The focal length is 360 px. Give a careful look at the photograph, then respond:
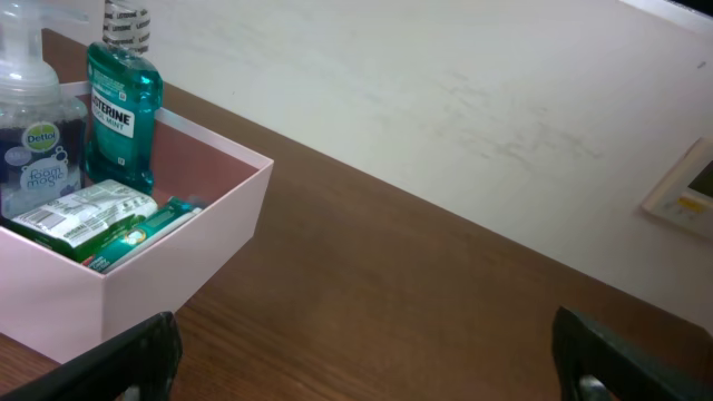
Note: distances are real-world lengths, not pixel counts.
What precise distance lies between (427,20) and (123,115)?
0.417 meters

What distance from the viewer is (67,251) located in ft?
0.847

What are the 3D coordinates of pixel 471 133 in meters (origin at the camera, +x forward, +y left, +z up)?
(0.571, -0.187, 0.105)

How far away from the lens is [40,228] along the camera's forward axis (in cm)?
25.9

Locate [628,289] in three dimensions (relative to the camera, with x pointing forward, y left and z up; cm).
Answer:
(61.3, -47.2, -15.3)

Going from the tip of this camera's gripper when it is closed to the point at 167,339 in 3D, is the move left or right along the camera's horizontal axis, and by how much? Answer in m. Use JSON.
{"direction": "left", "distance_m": 0.046}

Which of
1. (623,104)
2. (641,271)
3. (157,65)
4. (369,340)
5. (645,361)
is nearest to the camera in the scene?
(645,361)

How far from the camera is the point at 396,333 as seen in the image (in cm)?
34.1

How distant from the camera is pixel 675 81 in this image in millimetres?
481

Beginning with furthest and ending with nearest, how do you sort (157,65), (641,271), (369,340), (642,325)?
(157,65)
(641,271)
(642,325)
(369,340)

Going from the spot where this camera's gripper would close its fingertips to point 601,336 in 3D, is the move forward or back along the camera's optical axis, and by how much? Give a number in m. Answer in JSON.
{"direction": "back", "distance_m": 0.019}

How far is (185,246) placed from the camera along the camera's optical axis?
240 mm

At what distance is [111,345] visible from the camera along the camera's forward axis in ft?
0.239

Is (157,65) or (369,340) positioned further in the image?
(157,65)

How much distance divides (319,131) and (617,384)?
592 mm

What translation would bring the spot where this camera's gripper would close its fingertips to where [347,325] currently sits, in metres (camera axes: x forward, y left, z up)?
(0.232, 0.005, -0.079)

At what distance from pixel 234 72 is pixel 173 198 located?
0.348 m

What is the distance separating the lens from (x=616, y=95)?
0.502m

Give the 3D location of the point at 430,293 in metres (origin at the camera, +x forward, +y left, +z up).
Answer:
(0.414, -0.089, -0.108)

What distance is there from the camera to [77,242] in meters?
0.263

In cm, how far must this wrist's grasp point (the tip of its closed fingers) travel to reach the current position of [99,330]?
17.2

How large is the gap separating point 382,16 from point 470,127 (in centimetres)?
21.5

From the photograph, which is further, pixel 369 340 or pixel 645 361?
pixel 369 340

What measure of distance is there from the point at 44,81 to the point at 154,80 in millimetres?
75

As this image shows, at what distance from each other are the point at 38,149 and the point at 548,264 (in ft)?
2.186

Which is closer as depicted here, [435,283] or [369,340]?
[369,340]

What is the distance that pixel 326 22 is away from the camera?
0.556 m
